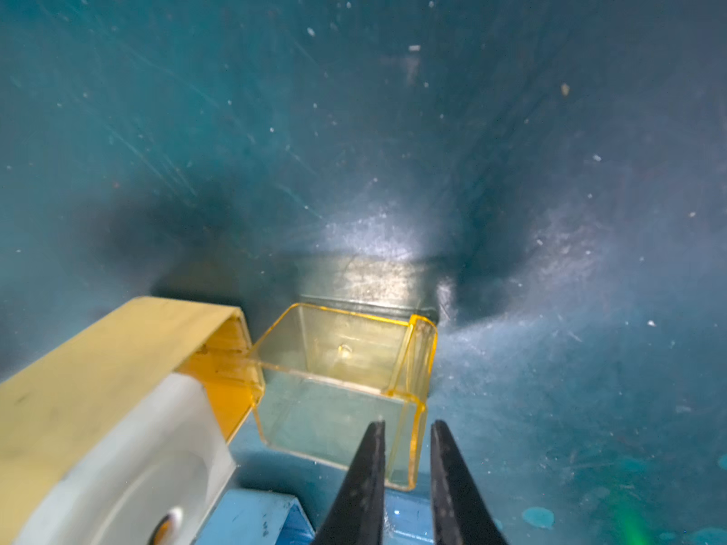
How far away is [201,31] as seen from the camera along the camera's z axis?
10.0 cm

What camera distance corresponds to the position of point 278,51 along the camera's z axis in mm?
95

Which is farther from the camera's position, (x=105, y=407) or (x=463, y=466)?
(x=105, y=407)

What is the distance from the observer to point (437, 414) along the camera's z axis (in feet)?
0.48

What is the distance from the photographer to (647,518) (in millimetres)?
139

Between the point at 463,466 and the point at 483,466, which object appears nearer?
the point at 463,466

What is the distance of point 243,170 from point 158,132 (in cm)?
3.4

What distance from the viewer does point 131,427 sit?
0.10 metres

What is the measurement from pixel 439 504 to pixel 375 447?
0.02 m

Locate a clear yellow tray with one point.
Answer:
(334, 378)

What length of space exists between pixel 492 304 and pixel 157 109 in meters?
0.14

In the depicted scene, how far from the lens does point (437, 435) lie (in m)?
0.09

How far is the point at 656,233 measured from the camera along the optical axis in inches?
3.37

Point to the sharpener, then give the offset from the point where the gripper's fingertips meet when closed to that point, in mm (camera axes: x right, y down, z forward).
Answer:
(73, 401), offset (-101, -12, 12)

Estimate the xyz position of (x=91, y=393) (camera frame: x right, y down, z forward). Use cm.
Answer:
(-8.7, 3.6, 10.9)

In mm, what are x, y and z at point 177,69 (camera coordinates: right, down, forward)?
(-61, -63, 107)

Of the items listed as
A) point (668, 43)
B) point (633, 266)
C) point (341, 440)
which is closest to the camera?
point (668, 43)

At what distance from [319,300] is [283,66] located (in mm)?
80

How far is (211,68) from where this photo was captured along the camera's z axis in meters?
0.10
